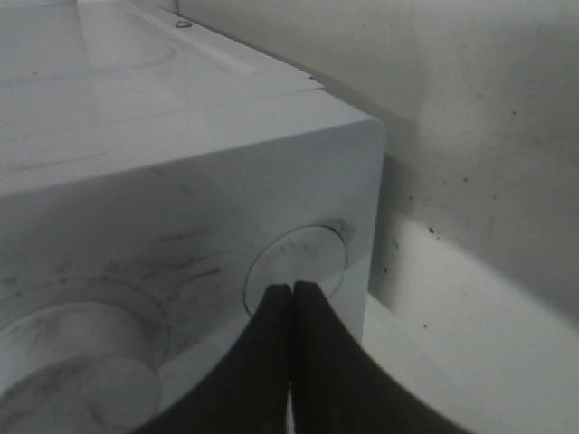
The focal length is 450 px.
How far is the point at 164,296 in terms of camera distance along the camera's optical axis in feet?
0.37

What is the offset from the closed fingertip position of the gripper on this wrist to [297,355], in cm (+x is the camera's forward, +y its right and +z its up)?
(-2.1, 0.2, -0.3)

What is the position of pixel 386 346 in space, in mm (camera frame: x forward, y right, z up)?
(186, 40, -60)

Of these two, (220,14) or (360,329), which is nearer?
(360,329)

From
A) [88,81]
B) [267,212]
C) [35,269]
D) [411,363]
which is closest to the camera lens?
[35,269]

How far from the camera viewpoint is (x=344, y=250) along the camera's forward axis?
13.9cm

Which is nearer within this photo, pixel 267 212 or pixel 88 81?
pixel 267 212

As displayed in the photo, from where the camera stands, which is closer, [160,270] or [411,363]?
[160,270]

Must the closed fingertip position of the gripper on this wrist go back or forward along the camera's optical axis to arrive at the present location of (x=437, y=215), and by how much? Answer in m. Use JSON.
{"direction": "forward", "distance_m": 0.021}

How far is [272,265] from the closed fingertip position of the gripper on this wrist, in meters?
0.01

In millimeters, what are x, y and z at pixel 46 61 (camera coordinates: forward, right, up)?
(167, -89, 51)

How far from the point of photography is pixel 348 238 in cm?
13.7

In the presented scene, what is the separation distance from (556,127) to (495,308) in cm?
5.6

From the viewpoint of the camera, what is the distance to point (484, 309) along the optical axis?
13.4cm

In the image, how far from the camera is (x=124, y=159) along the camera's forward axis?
9.8cm

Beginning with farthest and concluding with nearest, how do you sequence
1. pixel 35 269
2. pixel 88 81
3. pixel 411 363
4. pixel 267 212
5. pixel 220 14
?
pixel 220 14
pixel 411 363
pixel 88 81
pixel 267 212
pixel 35 269

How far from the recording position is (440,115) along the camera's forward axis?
0.13 meters

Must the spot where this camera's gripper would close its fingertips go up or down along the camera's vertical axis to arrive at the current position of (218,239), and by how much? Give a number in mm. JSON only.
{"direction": "up", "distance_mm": 21}

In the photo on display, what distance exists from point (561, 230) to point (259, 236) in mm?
73

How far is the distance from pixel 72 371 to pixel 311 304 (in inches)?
1.98

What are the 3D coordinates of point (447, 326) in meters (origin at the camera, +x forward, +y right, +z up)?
(0.151, 0.052, -0.042)

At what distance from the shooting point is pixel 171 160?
0.10 meters

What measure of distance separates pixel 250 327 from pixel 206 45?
144 millimetres

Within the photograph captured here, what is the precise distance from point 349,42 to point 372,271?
0.288 feet

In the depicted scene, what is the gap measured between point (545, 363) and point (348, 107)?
8.7cm

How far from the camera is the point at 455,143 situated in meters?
0.13

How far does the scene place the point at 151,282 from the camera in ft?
0.36
